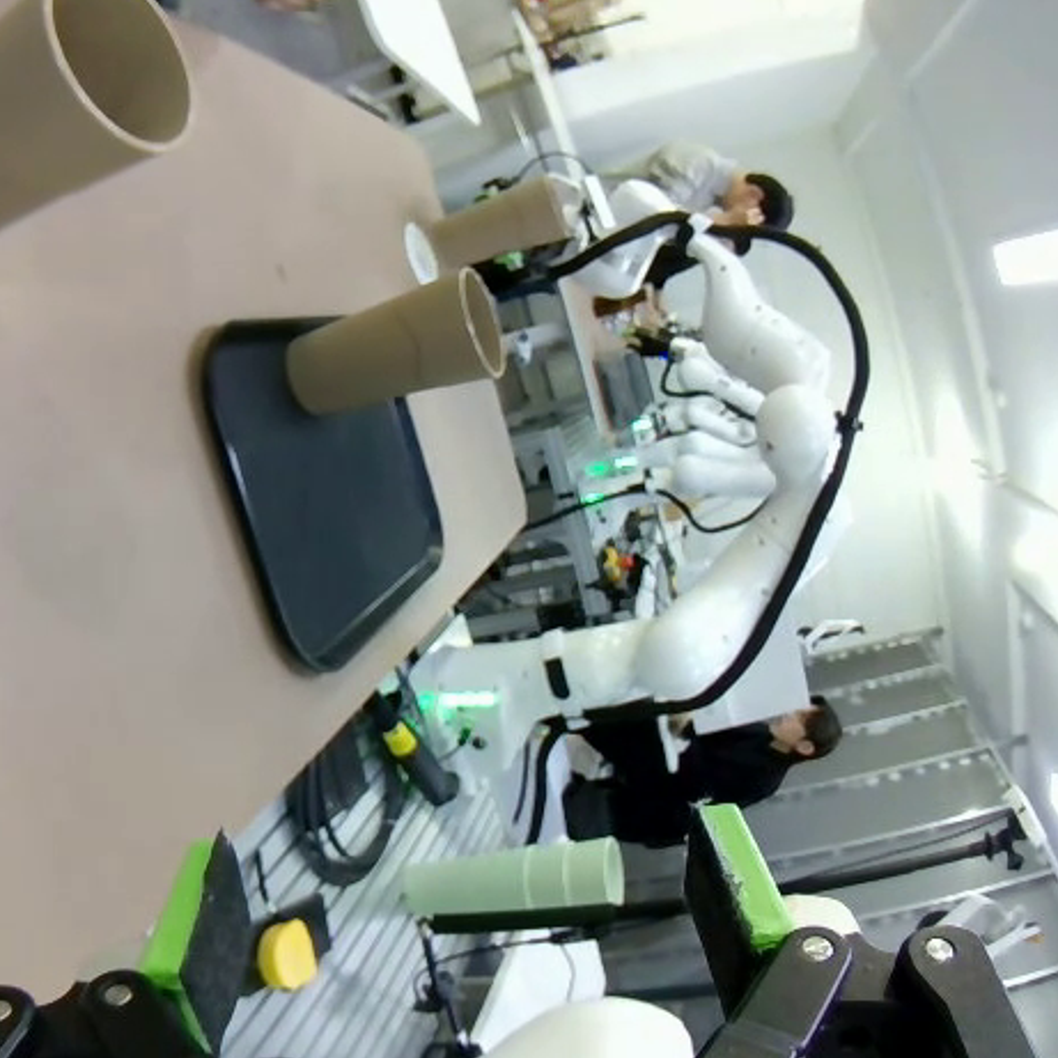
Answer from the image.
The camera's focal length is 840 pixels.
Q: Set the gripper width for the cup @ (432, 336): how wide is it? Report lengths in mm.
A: 72 mm
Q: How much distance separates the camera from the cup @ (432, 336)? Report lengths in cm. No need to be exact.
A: 59 cm
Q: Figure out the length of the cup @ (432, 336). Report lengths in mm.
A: 170 mm
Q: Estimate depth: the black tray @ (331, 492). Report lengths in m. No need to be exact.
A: 0.68 m
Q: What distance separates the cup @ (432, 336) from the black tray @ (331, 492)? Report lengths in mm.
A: 163 mm
